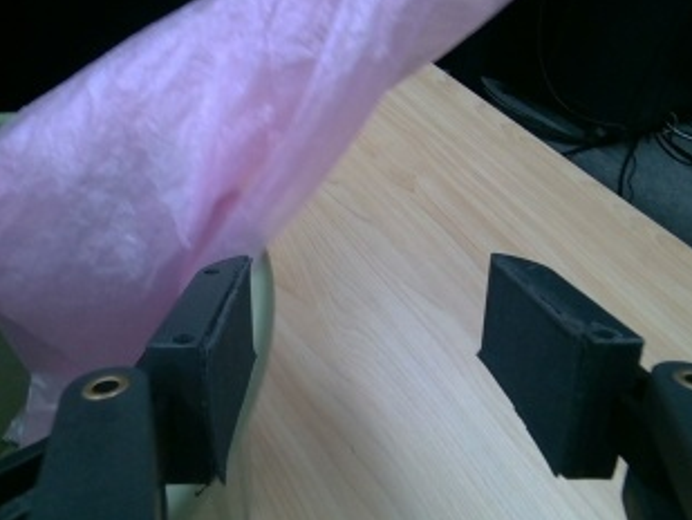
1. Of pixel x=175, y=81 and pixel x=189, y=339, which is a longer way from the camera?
Pixel x=175, y=81
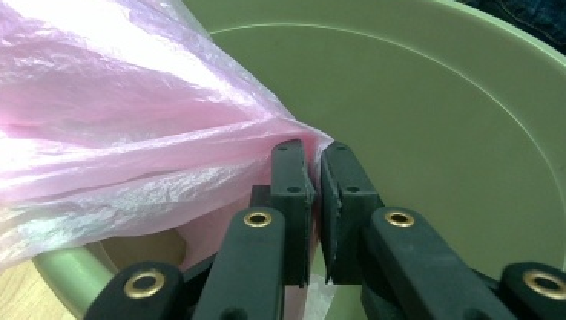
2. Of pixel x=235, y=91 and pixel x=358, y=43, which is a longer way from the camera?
Pixel x=358, y=43
